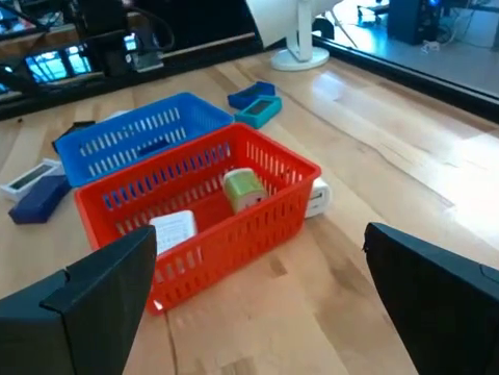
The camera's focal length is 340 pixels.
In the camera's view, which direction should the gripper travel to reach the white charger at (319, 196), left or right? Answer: right
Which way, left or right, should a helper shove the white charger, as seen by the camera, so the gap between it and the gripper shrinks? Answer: left
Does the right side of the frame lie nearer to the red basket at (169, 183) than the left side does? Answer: no
